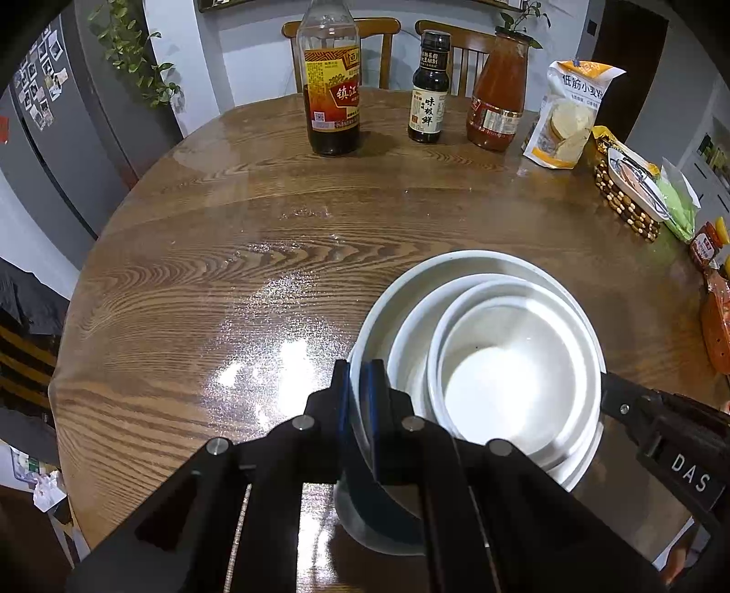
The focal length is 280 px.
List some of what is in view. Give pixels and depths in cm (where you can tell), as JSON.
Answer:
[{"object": "white dish", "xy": [586, 460]}, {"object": "round wooden table", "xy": [228, 283], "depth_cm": 21.2}, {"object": "red sauce bottle", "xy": [497, 100], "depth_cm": 25.2}, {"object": "snack bag", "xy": [570, 118], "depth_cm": 23.6}, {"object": "beaded basket", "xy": [627, 203]}, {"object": "small dark sauce bottle", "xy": [429, 91], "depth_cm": 25.2}]

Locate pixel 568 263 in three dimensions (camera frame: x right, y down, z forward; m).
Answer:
(0.205, -0.034, 0.228)

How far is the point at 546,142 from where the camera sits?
28.0 cm

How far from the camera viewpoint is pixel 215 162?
1.011ft

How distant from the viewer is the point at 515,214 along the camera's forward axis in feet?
0.849

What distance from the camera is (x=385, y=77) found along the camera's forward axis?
2.707 ft

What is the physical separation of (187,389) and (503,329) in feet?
0.694

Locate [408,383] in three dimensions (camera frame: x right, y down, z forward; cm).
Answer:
(1.8, 3.6, 11.4)

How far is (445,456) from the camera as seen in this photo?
0.207ft

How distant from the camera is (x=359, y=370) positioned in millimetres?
108

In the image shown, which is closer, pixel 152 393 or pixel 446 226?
pixel 152 393

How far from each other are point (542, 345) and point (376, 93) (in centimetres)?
49.8

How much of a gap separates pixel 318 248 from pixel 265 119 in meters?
0.313

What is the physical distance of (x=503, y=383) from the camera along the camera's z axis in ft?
0.441

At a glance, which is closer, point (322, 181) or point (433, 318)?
point (433, 318)

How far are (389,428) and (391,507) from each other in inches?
1.99

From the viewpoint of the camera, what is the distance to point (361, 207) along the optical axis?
254 millimetres

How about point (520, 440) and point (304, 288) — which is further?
point (304, 288)
